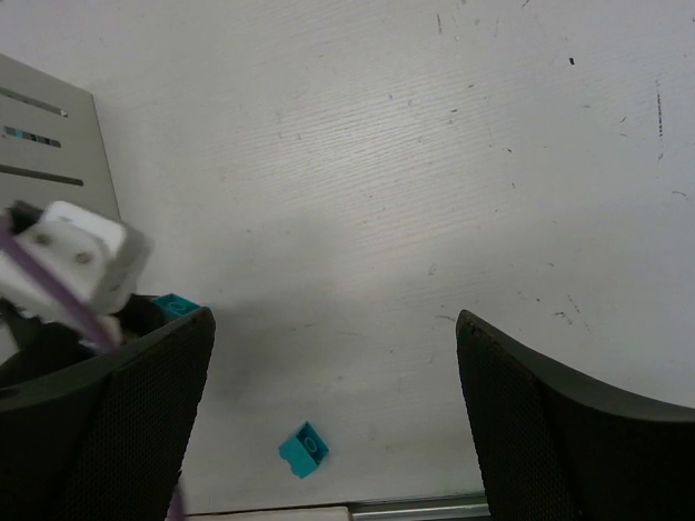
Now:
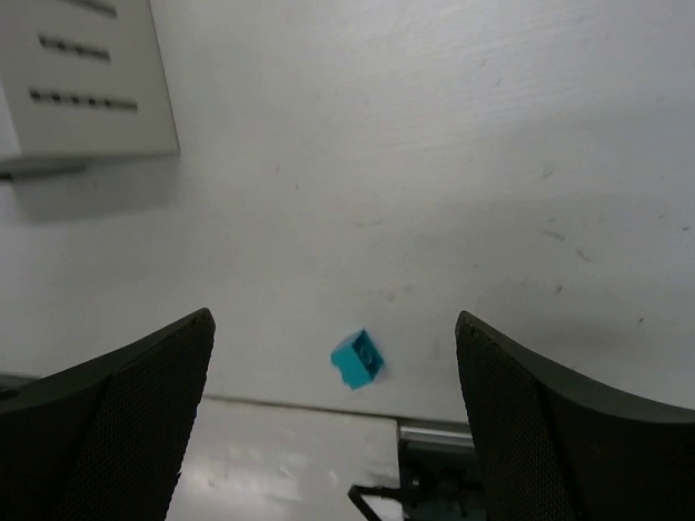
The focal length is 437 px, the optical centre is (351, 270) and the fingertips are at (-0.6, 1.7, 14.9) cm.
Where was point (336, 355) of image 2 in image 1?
[283, 448]
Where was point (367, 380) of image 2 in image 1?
[314, 468]
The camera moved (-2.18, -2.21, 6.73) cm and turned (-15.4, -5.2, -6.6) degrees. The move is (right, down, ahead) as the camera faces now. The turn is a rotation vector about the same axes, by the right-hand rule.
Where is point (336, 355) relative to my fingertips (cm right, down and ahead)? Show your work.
In image 1: (283, 448)
Lens distortion: small
Corrected for the turn = (283, 448) rotated by (15.4, 5.2, 6.6) degrees = (314, 315)
Parallax in y = 315 - 355 = -40 px
Pixels from centre = 315 - 270 = 45 px
Depth = (focal length · move down - pixels from centre · move ahead) / parallax = (437 · (-2.21) - 45 · 6.73) / (-40) = (-965.77 - 302.85) / (-40) = -1268.62 / (-40) = 31.7 cm
Right of the camera = (x - centre x) · depth / focal length = (336 - 351) · 31.7 / 437 = -1.1 cm
Down from the camera = (y - centre y) · depth / focal length = (355 - 270) · 31.7 / 437 = 6.2 cm
From the fingertips = (right, down, depth) - fingertips = (-1.1, 6.2, 31.7) - (-0.6, 1.7, 14.9) = (-0.5, 4.5, 16.8) cm
If I closed now, would that point be between the fingertips? no
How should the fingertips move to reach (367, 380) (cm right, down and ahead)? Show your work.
In image 1: (314, 468)
Lens distortion: small
Corrected for the turn = (314, 468) rotated by (15.4, 5.2, 6.6) degrees = (341, 336)
Parallax in y = 336 - 380 = -44 px
Pixels from centre = 336 - 270 = 66 px
Depth = (focal length · move down - pixels from centre · move ahead) / parallax = (437 · (-2.21) - 66 · 6.73) / (-44) = (-965.77 - 444.18) / (-44) = -1409.95 / (-44) = 32.0 cm
Right of the camera = (x - centre x) · depth / focal length = (367 - 351) · 32.0 / 437 = 1.2 cm
Down from the camera = (y - centre y) · depth / focal length = (380 - 270) · 32.0 / 437 = 8.1 cm
From the fingertips = (right, down, depth) - fingertips = (1.2, 8.1, 32.0) - (-0.6, 1.7, 14.9) = (1.8, 6.4, 17.1) cm
If I closed now, would that point be between the fingertips? no
